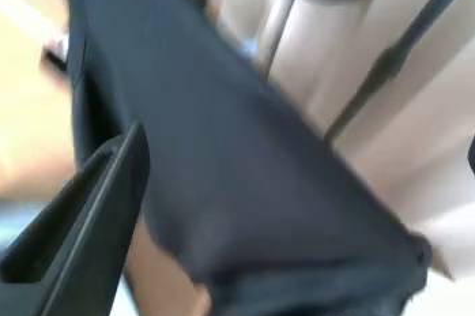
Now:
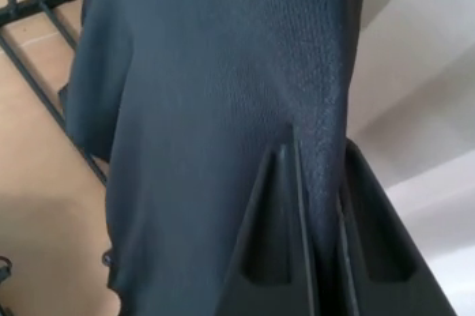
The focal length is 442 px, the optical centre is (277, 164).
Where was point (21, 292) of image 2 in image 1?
[138, 255]
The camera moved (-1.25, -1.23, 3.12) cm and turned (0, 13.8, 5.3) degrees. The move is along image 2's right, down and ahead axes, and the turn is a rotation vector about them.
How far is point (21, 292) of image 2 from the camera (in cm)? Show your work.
Match in image 1: (138, 255)
Lens distortion: small
Without the rotation = (138, 255) rotated by (0, -13.8, -5.3) degrees = (20, 284)
Shift in y = 284 - 292 = -8 px, too small to triangulate
Estimated depth ~ 101.9 cm
